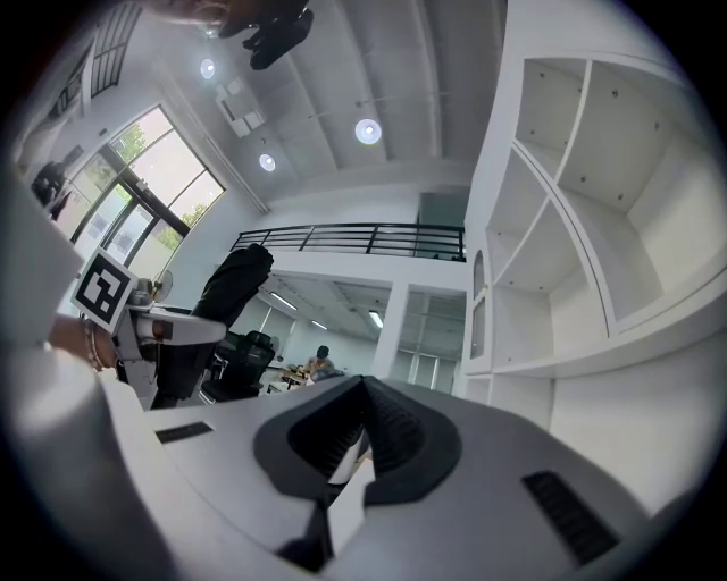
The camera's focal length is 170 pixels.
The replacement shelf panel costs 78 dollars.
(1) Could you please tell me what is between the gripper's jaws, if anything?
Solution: A thin, flat white piece.
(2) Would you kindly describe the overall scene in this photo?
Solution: This is a fisheye view of a bright, white-walled indoor space with a high ceiling, round lights and an upper level with a black railing. Empty white shelves stand on the right, while large windows, a black office chair and a black-and-white square marker are on the left. A person can be seen in the background, and a grey gripper with black jaws fills the foreground.
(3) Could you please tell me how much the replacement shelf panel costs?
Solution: The replacement shelf panel costs 78 dollars.
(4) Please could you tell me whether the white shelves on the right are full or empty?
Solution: The white shelves on the right look empty.
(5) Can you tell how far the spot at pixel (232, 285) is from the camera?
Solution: Approx. 0.19 meters.
